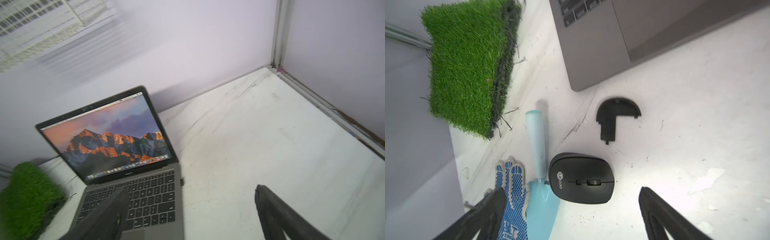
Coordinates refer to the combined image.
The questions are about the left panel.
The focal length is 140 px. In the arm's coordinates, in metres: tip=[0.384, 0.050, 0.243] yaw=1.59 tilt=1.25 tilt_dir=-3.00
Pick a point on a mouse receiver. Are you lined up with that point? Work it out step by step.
Mouse receiver: at (181, 181)
Going straight down, the gripper lands at: (229, 232)
Gap right in the image ≈ -0.094 m
Gap up in the image ≈ 0.092 m
Image right, in the arm's axes = (cos(yaw), sin(yaw)) = (cos(1.59), sin(1.59)) = (-0.019, 1.000)
Image up, in the arm's axes = (-sin(yaw), cos(yaw)) = (-1.000, -0.019)
Move = gap right × image right + gap up × image up = -0.094 × (-0.019, 1.000) + 0.092 × (-1.000, -0.019) = (-0.090, -0.096) m
Target = tip + move = (0.384, 0.050) + (-0.090, -0.096) = (0.294, -0.046) m
Distance to move = √((-0.090)² + (-0.096)²) = 0.132 m
Lined up (within 0.02 m)? 0.132 ≥ 0.02, so no
